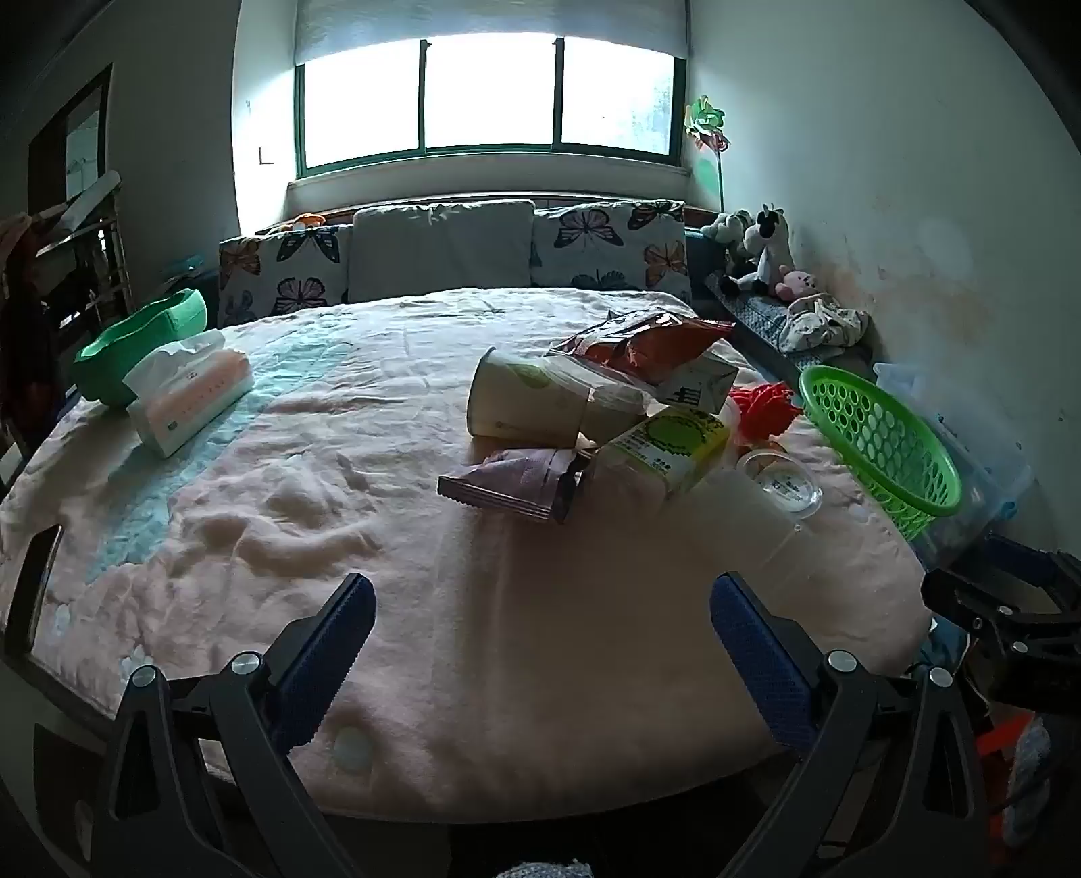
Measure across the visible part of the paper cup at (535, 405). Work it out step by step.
Real size ≈ 8.3 cm
Endpoints: (471, 388), (581, 418)
Size in pixels = √((581 - 471)² + (418 - 388)²) = 114 px
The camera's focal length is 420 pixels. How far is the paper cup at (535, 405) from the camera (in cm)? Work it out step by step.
Distance = focal length × real size / size in pixels = 420 × 8.3 / 114 = 30.6 cm
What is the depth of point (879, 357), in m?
0.903
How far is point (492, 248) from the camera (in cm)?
115.2
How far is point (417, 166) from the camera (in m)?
1.569
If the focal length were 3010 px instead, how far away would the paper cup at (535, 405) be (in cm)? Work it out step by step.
Distance = focal length × real size / size in pixels = 3010 × 8.3 / 114 = 219.1 cm
